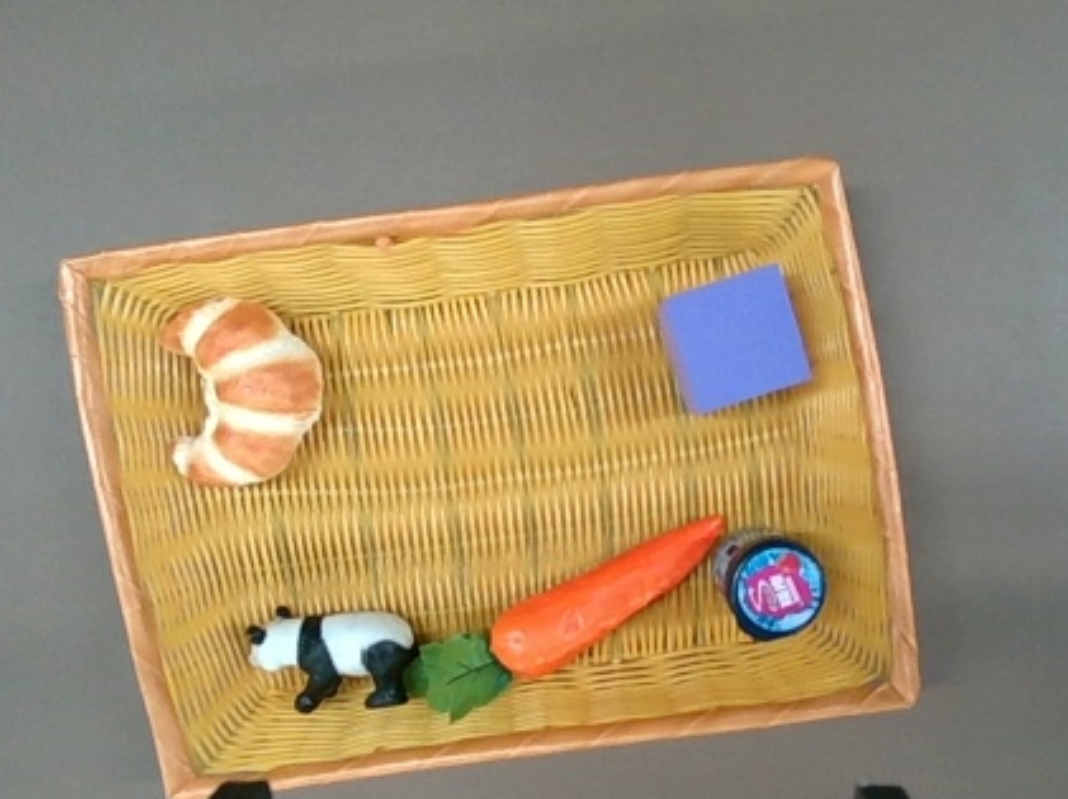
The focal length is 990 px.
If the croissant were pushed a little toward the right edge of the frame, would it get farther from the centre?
no
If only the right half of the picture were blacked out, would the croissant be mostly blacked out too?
no
